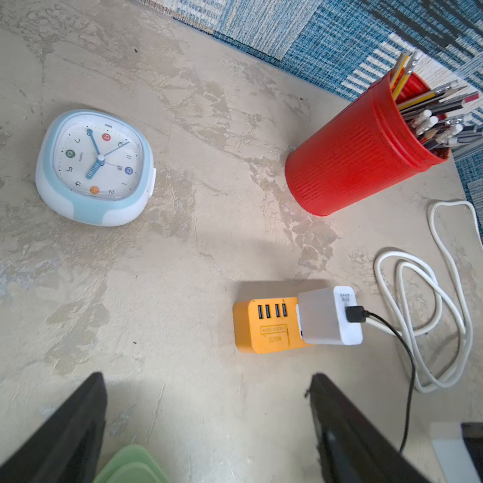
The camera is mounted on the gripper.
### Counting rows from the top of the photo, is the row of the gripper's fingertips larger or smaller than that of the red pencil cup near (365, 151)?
The row number is larger for the gripper's fingertips.

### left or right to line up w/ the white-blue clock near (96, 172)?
Should be left.

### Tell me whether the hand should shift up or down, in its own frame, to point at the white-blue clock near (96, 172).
In the gripper's own frame, pointing straight at the white-blue clock near (96, 172) requires the gripper to move up.

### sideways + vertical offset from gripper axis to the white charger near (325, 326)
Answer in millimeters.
To line the gripper up with the white charger near (325, 326) in its own frame, it should move 108 mm right and 103 mm down.

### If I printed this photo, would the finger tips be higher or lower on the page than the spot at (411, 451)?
The finger tips are higher in the photo.

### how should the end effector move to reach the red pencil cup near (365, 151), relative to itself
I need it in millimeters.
168 mm right, 30 mm up and 239 mm forward to reach the red pencil cup near (365, 151).

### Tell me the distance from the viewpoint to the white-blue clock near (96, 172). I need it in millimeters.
Looks like 243 mm.

